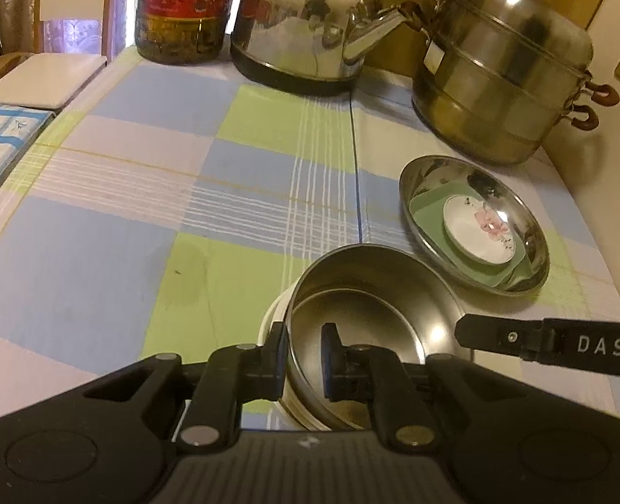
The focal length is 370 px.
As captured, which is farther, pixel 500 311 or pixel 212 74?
pixel 212 74

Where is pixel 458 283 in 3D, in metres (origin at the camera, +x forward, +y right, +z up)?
(0.367, 0.158, -0.034)

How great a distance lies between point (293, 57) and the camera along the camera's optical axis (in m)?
0.487

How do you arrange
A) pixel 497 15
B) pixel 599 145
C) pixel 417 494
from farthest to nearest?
1. pixel 599 145
2. pixel 497 15
3. pixel 417 494

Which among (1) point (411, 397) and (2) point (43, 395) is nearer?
(1) point (411, 397)

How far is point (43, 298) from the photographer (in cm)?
24.3

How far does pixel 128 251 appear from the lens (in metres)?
0.295

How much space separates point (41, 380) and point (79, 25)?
5.792ft

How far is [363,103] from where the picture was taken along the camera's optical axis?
55.7 cm

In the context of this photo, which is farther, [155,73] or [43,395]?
[155,73]

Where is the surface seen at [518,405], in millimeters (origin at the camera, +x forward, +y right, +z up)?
(64, 44, -33)

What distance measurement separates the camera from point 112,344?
0.243m

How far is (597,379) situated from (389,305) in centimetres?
35.3

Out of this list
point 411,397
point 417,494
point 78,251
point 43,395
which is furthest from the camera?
point 78,251

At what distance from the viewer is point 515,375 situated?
12.28 inches

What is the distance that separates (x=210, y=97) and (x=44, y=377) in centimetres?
40.6

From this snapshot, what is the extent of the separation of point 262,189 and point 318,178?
0.074 meters

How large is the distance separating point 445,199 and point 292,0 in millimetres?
348

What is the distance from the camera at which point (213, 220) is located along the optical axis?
1.122ft

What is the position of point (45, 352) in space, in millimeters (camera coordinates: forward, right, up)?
(219, -202, -79)

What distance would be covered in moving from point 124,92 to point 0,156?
1.721 ft

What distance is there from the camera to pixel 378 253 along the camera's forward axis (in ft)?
0.687

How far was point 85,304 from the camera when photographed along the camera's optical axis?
254 millimetres
